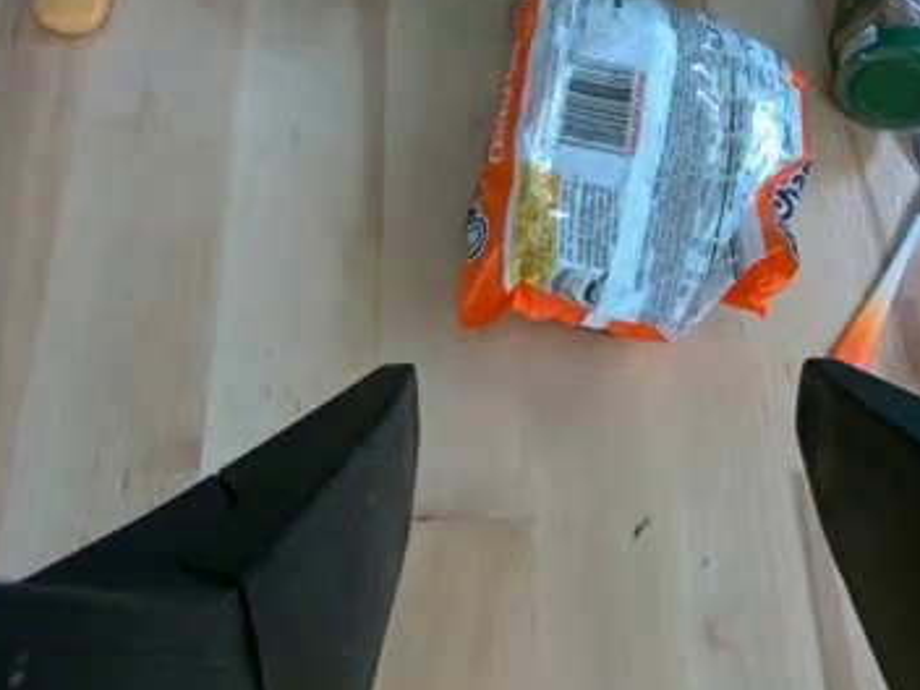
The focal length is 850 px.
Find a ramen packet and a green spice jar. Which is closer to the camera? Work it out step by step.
Ramen packet: at (646, 165), depth ~ 26.0 cm
Green spice jar: at (908, 9), depth ~ 32.2 cm
Depths: 26.0 < 32.2
Closer to the camera: ramen packet
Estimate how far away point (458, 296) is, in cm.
24.8
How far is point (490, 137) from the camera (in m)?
0.289
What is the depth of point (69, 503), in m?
0.209
